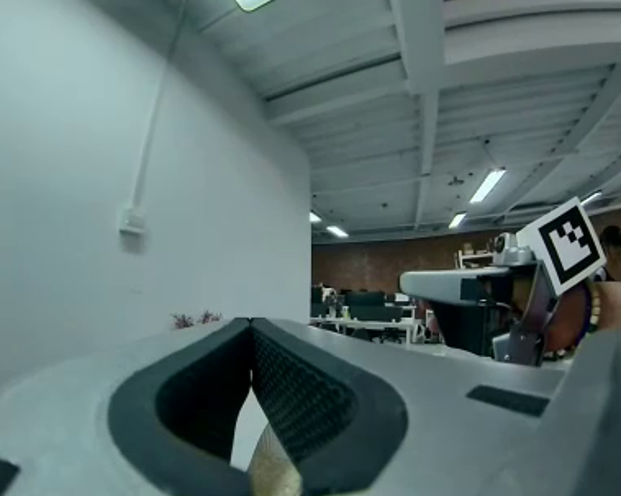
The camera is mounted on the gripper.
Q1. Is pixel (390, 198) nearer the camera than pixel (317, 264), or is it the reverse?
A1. Pixel (390, 198).

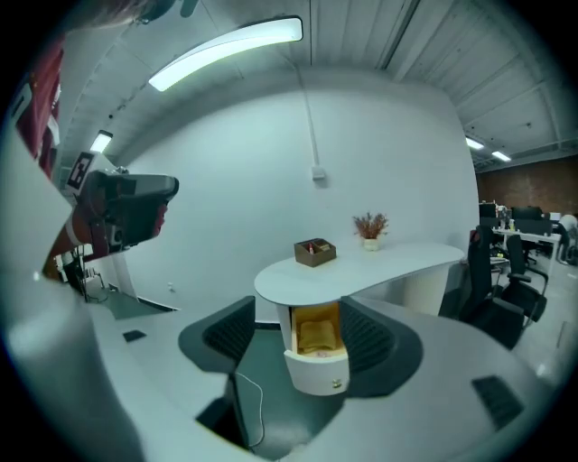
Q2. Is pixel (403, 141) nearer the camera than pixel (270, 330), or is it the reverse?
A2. Pixel (403, 141).

